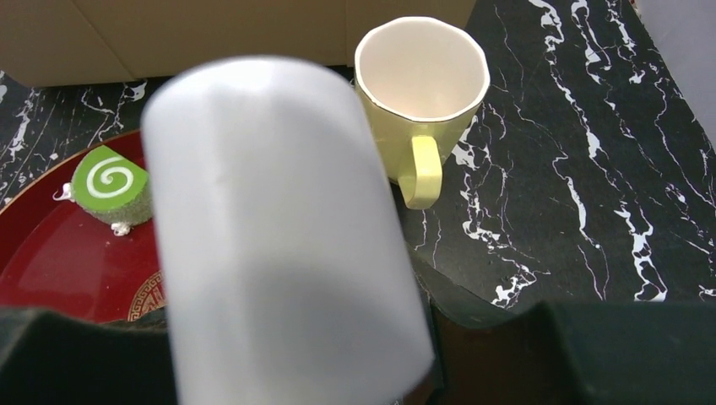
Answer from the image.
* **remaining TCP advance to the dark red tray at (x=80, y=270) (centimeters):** 6.1
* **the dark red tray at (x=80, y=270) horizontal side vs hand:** left
